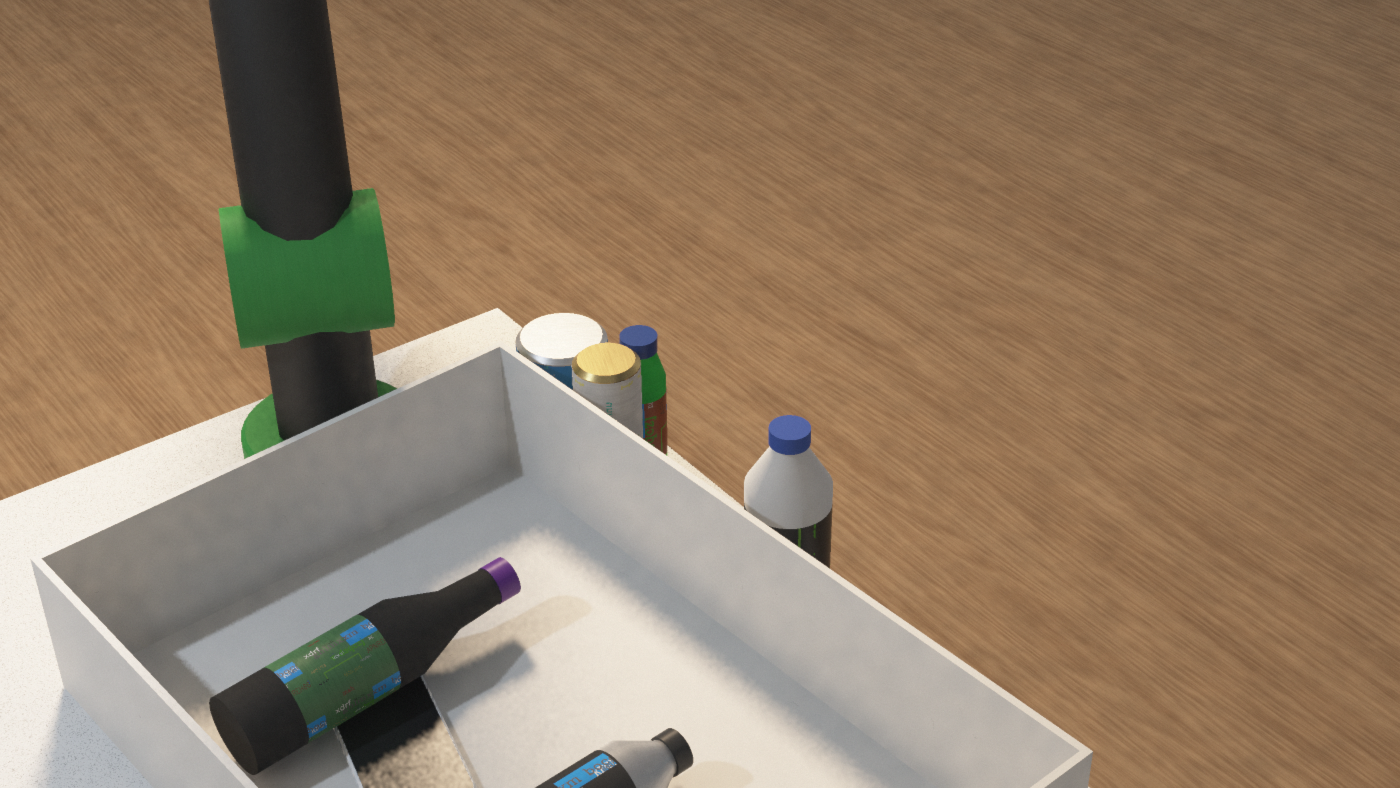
### In the actual world, the point at (1341, 606) is how far from the point at (444, 719)? Spell it out.
six feet

### State how much farther from the camera the point at (1341, 606) is than the point at (222, 226). Spell it out.
four feet

### depth from camera for the bottle at (350, 667)
Spell it out.
four feet

### What distance separates the point at (643, 720) from the camera? Spell it out.
five feet

### Along the viewing direction, how far away is the point at (650, 505)? Spell it out.
five feet

### Distance of the point at (982, 582) from the lens? Spell it out.
nine feet

### what is distance of the point at (444, 719) to the camera
Spell it out.
five feet

### How far into the scene is the point at (590, 402), counting from the camera? Spell it out.
five feet

